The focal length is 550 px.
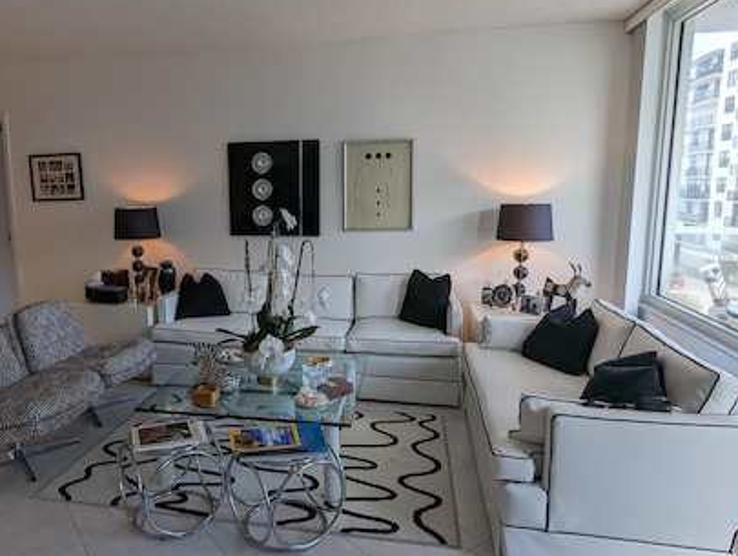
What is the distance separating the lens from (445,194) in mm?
4323

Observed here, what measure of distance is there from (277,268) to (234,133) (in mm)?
2146

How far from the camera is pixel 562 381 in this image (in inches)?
120

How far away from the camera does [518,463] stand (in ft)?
7.02

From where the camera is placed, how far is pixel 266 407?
2.42 meters

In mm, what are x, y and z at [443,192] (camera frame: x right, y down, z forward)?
(542, -661, 4321)

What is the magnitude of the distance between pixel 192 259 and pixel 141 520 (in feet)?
8.62

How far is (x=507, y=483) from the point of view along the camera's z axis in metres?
2.15

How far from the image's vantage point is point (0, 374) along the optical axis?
2705 millimetres

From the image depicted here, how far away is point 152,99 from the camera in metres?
4.33

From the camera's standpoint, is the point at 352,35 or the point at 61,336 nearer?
the point at 61,336

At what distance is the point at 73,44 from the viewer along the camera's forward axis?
12.6ft

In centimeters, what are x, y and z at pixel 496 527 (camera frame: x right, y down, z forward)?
(48, 98, 227)

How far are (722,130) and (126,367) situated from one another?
3654 millimetres

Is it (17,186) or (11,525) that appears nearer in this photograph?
(11,525)

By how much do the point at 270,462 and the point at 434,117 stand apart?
9.10 feet

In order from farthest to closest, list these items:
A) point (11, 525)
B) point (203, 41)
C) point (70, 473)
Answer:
point (203, 41) > point (70, 473) > point (11, 525)

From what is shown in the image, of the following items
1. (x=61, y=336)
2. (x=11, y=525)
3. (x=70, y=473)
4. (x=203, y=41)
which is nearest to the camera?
(x=11, y=525)

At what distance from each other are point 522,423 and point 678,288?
2096 mm

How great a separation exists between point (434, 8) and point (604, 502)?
292 centimetres

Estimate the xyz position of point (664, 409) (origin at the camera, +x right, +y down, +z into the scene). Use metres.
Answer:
(1.03, 0.47, 2.14)

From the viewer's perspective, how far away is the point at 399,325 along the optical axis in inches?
156

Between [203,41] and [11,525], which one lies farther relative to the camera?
[203,41]
